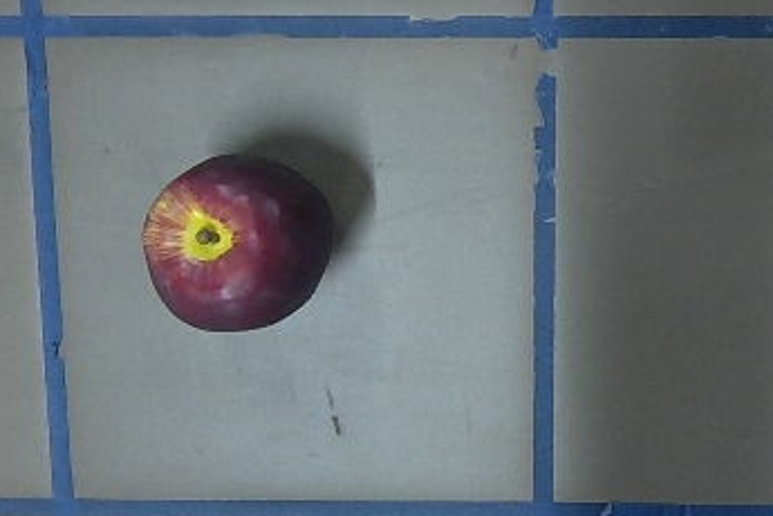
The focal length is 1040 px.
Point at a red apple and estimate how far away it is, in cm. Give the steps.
Location: (240, 227)
Edge pixels: (144, 243), (332, 243)
Size in the image = 332 − 144 = 188 px
Physical size ≈ 7.7 cm
Depth = focal length × physical size / size in the image = 1040 × 7.7 / 188 = 42.6 cm
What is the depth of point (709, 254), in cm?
49.7
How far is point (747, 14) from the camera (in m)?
0.479
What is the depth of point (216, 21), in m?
0.484
